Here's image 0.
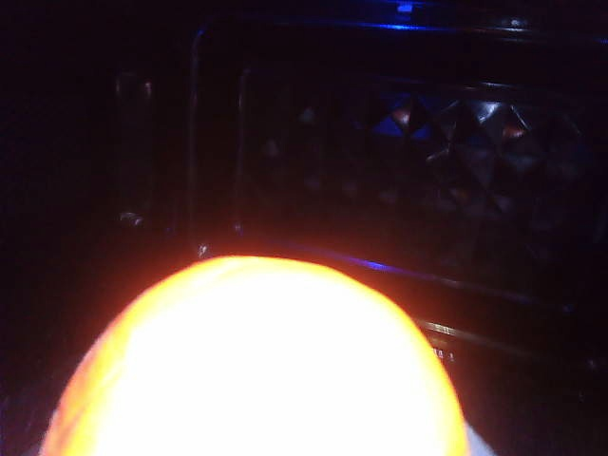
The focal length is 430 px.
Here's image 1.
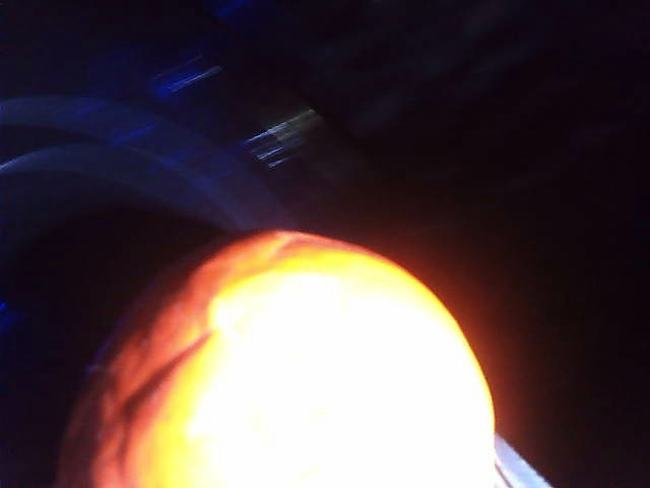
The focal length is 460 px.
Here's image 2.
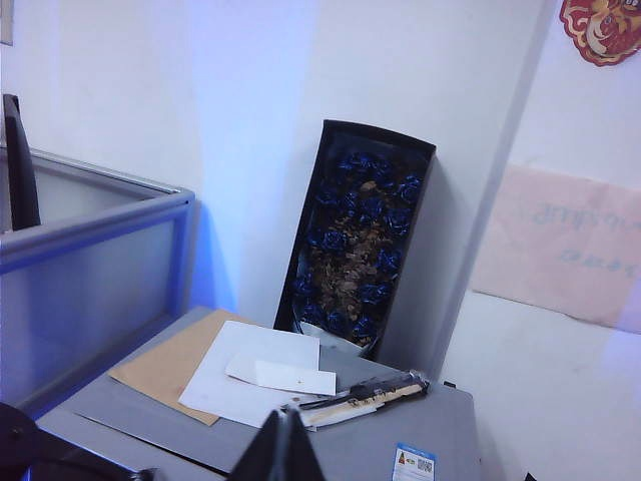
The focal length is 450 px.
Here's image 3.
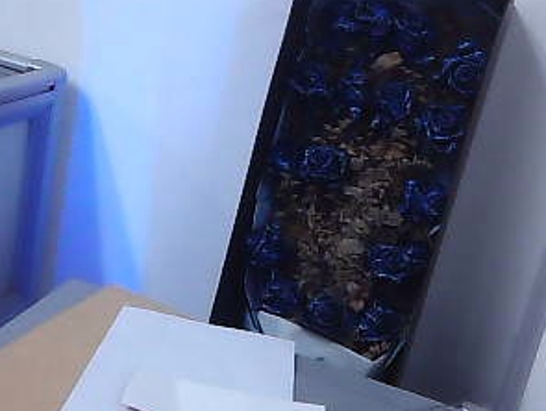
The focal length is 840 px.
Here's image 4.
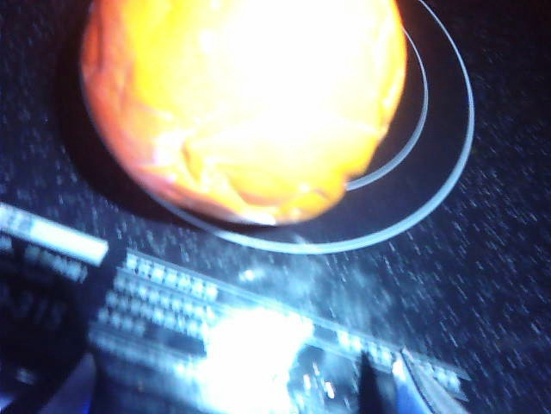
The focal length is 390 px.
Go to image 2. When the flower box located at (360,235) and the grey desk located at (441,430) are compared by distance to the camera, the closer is the grey desk.
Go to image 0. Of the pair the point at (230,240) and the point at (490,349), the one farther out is the point at (230,240).
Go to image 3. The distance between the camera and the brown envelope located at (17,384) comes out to 0.583m.
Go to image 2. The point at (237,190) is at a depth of 1.006m.
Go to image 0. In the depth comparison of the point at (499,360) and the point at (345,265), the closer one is the point at (499,360).
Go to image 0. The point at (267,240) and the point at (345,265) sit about 0.064m from each other.
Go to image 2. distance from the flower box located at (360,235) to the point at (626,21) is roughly 0.519m
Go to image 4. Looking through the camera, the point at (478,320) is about 0.120m away.
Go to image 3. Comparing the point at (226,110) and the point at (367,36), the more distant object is the point at (226,110).
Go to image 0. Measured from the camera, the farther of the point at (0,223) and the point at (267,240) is the point at (267,240).
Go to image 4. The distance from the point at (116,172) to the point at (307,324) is 0.070m.
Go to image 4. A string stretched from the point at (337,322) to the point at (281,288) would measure 0.018m.
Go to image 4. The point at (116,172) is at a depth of 0.113m.
